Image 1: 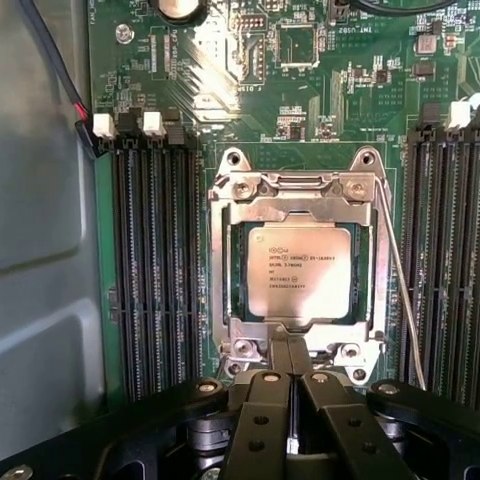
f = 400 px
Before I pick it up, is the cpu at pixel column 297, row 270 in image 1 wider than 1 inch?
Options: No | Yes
Yes
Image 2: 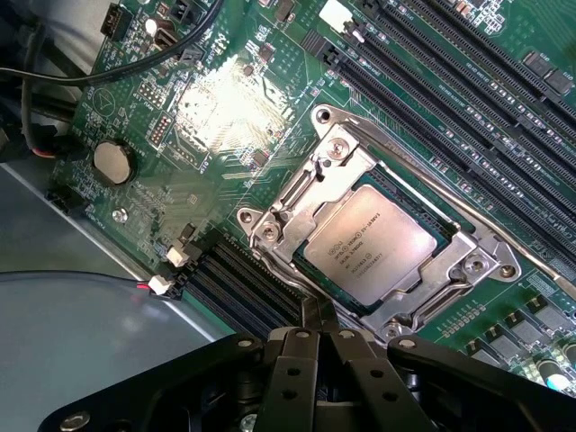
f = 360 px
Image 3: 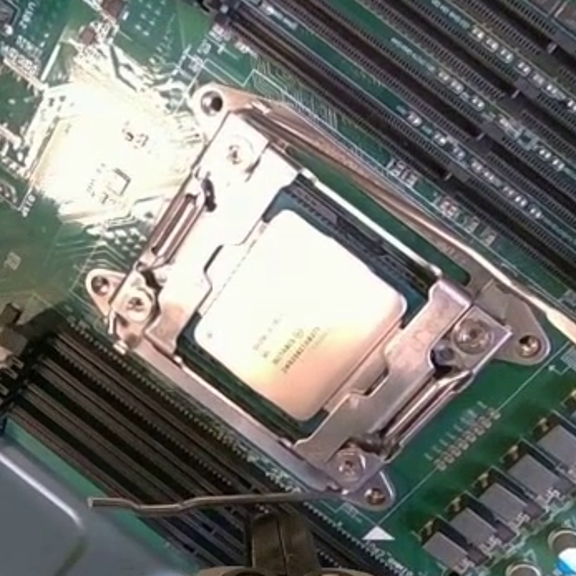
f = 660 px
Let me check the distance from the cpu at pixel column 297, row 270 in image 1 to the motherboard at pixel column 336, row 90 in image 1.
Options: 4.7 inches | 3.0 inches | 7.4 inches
3.0 inches
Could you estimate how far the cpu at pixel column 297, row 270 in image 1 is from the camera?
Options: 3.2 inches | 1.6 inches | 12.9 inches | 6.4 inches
6.4 inches
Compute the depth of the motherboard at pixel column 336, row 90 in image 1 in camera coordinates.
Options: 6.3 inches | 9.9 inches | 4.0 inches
6.3 inches
